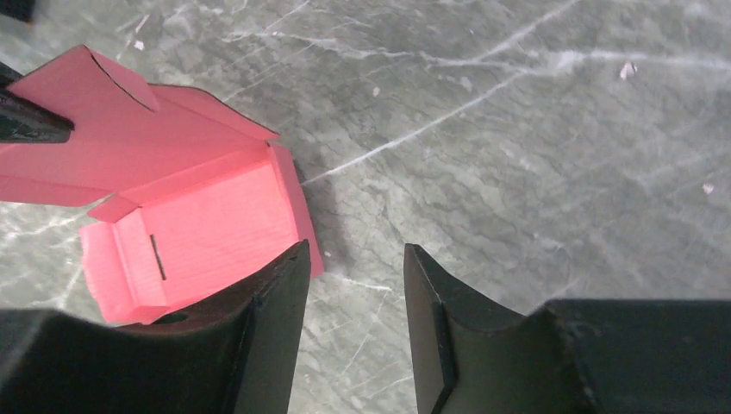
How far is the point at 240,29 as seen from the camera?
0.25 meters

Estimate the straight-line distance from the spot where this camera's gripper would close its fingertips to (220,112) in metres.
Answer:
0.09

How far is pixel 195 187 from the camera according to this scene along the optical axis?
0.26 m

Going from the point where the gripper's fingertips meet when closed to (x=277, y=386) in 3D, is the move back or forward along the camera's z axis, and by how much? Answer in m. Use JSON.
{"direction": "back", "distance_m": 0.056}

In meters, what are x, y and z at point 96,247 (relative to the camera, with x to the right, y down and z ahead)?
(-0.203, 0.032, 0.273)

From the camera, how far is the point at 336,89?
0.24 metres

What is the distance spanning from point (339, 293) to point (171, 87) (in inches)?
6.16

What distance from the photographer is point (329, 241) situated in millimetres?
246

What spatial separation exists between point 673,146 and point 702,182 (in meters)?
0.03

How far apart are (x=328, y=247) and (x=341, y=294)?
1.26 inches

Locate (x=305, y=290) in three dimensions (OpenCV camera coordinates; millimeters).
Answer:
(-24, 31, 137)

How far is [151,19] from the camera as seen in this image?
0.864ft

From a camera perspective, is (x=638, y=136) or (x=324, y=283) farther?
(x=324, y=283)

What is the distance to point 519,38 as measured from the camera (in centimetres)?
21.4

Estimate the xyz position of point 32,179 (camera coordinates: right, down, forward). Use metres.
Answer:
(-0.182, -0.014, 0.199)

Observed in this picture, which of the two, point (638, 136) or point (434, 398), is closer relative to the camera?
point (434, 398)

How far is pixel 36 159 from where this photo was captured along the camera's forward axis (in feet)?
0.59

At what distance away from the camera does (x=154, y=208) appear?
268 mm

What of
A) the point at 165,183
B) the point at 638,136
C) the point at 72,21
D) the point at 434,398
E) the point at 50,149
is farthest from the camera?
the point at 72,21

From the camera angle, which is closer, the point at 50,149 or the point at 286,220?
the point at 50,149

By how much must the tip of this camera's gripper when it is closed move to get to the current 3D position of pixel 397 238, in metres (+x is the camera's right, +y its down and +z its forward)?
(0.022, 0.002, 0.087)

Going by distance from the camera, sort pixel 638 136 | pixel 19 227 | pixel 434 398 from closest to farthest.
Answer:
1. pixel 434 398
2. pixel 638 136
3. pixel 19 227

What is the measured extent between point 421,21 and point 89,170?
0.688ft

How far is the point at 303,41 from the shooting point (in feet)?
0.79

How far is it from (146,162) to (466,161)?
186 mm

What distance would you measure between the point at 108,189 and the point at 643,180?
12.76 inches

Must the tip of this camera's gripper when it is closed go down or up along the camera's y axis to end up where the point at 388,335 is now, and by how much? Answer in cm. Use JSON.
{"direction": "down", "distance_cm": 6.5}
